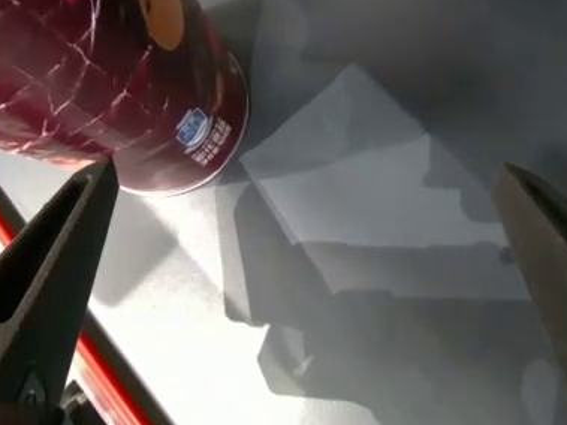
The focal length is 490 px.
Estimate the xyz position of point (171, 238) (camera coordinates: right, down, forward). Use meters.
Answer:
(-0.044, 0.010, 0.192)

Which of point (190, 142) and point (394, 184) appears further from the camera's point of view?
point (394, 184)

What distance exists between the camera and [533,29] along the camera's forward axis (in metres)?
0.18

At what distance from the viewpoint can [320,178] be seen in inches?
7.37

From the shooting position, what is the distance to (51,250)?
0.291 feet

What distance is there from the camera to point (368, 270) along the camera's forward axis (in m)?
0.18

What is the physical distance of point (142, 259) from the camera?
0.631 feet

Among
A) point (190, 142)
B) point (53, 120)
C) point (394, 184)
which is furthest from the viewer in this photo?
point (394, 184)

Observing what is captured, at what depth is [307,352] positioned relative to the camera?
179 mm

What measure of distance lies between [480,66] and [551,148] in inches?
1.57

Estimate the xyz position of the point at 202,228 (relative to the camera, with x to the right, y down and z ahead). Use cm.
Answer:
(-3.2, 0.6, 19.1)

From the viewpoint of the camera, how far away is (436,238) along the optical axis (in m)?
0.18

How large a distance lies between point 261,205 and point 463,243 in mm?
75

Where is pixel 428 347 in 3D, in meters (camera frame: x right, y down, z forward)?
(0.051, 0.047, 0.174)

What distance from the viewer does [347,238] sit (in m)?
0.18

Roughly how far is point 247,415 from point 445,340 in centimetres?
7.5

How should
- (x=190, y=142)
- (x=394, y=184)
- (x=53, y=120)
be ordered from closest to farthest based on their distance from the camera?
(x=53, y=120)
(x=190, y=142)
(x=394, y=184)

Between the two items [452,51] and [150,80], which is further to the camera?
[452,51]

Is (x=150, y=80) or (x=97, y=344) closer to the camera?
(x=150, y=80)

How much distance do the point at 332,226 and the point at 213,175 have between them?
50 mm

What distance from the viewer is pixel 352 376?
0.579 feet

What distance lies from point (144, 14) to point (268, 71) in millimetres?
92
